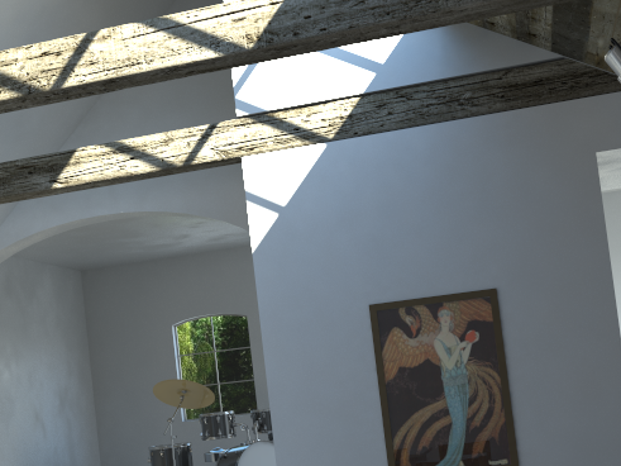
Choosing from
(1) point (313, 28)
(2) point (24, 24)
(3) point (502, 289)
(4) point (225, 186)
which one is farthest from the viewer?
(4) point (225, 186)

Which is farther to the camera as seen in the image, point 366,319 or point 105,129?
point 105,129

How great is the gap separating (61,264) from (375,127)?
7155 mm

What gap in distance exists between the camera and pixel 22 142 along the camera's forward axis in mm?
8021

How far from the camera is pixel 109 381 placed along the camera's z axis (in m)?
13.7

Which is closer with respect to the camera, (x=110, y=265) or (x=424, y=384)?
(x=424, y=384)

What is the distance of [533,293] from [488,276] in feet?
0.86

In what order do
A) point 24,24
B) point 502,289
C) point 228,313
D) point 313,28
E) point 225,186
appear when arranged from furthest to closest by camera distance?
point 228,313 → point 225,186 → point 24,24 → point 502,289 → point 313,28

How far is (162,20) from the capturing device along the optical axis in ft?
16.5

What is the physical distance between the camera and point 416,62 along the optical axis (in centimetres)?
680

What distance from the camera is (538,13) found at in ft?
19.9

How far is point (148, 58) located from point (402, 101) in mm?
2187

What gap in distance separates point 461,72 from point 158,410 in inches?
312

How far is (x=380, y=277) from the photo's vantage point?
22.0ft

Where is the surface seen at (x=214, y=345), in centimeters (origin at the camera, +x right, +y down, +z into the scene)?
(-117, 136, 1358)

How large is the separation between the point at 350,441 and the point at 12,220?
138 inches

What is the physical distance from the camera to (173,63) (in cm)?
500

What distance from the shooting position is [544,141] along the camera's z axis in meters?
6.60

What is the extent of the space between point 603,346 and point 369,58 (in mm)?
2152

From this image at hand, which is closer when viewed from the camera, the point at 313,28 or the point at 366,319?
the point at 313,28

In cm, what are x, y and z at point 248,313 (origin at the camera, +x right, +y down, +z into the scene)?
(-74, 96, 1345)

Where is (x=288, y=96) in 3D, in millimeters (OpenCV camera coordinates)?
(-136, -821, 6930)

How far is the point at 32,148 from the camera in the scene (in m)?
8.21
